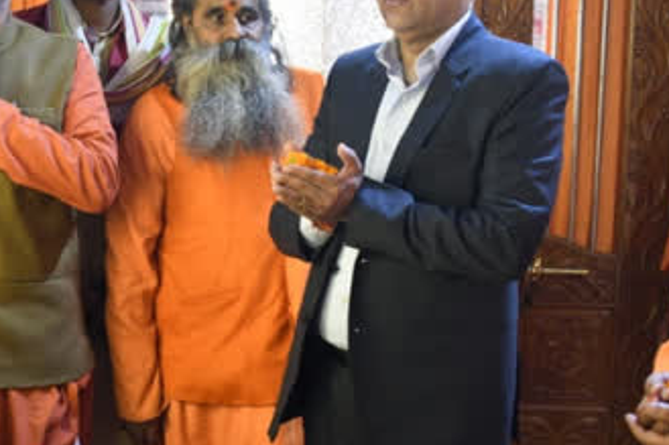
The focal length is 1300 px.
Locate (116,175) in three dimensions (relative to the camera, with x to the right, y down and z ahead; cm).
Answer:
(-59, -13, 348)

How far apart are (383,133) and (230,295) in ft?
2.63

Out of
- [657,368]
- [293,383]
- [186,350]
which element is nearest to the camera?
[657,368]

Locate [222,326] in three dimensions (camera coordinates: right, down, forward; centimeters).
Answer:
(-32, 29, 366)

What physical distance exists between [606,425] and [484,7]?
153cm

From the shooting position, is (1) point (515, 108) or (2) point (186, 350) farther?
(2) point (186, 350)

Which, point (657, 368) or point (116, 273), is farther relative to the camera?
point (116, 273)

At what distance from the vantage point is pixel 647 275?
4698 mm

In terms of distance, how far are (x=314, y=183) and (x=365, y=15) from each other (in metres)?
3.76

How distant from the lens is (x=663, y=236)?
4.70 m

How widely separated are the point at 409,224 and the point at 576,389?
205 cm

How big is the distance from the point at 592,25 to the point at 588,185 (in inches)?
22.6

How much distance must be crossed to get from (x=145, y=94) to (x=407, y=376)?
4.61ft

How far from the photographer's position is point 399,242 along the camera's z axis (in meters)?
2.84

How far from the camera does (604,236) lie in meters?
4.68

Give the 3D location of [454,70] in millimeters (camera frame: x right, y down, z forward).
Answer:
(266, -343, 2979)

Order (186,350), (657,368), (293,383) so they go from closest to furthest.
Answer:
(657,368) → (293,383) → (186,350)

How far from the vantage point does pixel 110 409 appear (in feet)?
12.9

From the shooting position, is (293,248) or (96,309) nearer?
(293,248)

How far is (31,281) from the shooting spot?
344 cm

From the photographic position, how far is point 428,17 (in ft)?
9.98

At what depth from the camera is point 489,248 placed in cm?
283

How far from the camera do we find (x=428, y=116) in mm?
2971
